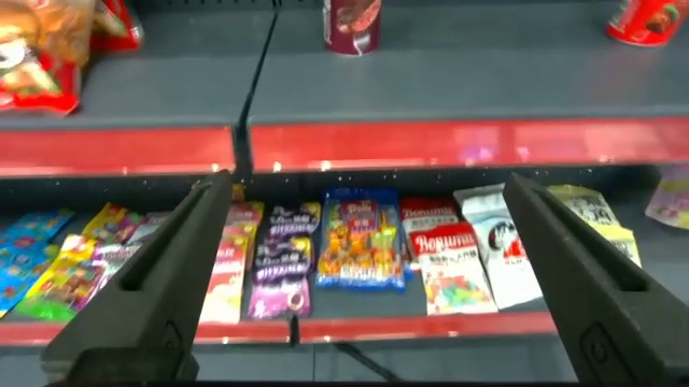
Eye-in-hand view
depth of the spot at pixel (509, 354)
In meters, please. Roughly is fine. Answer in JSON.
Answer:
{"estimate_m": 0.92}
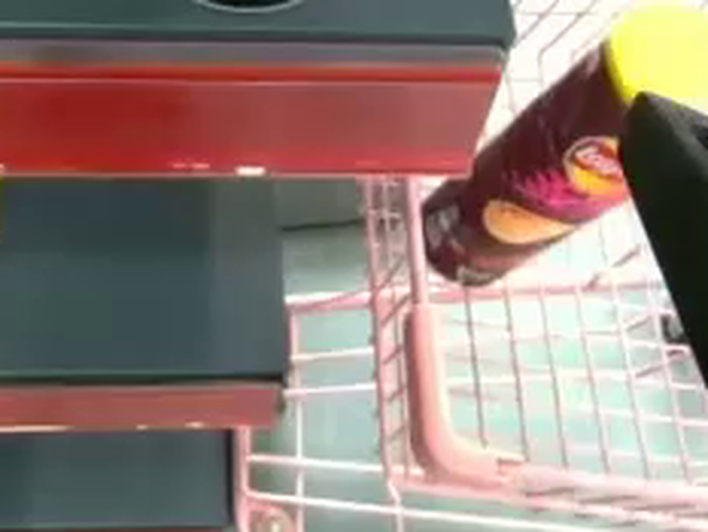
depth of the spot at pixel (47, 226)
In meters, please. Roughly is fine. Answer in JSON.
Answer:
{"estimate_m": 0.66}
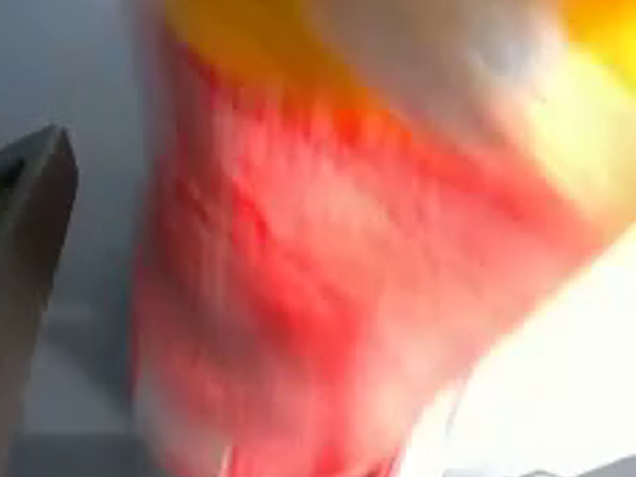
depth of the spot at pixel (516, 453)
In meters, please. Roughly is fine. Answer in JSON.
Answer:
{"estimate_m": 0.95}
